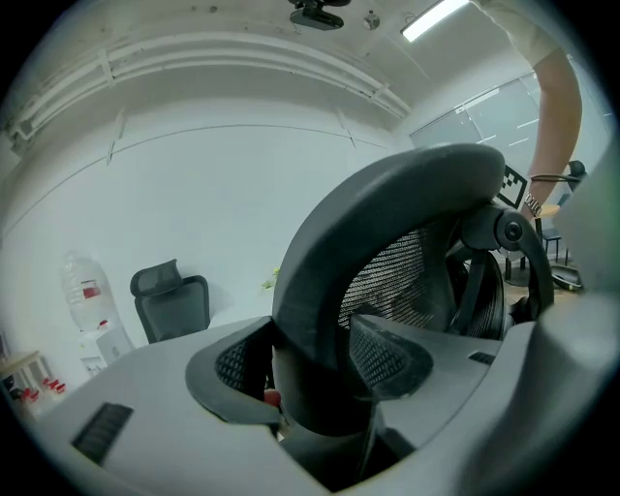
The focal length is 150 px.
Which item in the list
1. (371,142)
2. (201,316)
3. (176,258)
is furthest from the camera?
(371,142)

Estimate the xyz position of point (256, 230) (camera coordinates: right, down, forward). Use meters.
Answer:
(-0.406, -0.125, 1.058)

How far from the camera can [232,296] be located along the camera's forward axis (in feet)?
3.024

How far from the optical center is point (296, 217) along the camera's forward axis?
48.23 inches

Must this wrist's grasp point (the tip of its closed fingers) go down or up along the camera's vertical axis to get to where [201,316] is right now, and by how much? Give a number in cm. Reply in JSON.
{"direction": "down", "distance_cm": 35.6}

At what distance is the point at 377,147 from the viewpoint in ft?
6.648

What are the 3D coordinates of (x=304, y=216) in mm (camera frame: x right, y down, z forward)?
(-50, -263, 1259)

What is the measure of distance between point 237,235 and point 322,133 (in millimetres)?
1549

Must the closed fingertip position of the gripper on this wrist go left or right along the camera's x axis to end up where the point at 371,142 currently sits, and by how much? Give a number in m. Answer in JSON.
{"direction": "right", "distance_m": 0.975}

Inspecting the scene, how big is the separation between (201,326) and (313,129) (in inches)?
83.87

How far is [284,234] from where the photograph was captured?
1.155 metres

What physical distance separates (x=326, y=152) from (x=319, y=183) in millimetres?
472

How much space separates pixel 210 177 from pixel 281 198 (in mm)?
588

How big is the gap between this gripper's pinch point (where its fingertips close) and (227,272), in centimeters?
101.6

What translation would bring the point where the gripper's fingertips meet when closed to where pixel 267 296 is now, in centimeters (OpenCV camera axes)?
(-29.1, 28.2, 81.7)

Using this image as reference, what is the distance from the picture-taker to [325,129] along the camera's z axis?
1552 mm

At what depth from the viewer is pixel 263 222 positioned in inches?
42.89

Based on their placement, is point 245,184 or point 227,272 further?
point 245,184

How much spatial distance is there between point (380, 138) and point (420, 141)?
32.63 inches

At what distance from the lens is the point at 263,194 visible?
1.114m

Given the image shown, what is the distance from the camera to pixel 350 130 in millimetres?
1783

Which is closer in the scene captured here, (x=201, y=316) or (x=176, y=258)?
(x=201, y=316)

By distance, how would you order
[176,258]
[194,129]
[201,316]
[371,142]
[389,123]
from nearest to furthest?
[201,316], [176,258], [194,129], [371,142], [389,123]

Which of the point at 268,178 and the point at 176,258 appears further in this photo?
the point at 268,178

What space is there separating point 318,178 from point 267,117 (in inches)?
34.69

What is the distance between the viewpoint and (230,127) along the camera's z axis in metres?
1.037

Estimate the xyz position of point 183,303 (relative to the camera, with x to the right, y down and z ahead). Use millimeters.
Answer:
(-764, 345, 690)
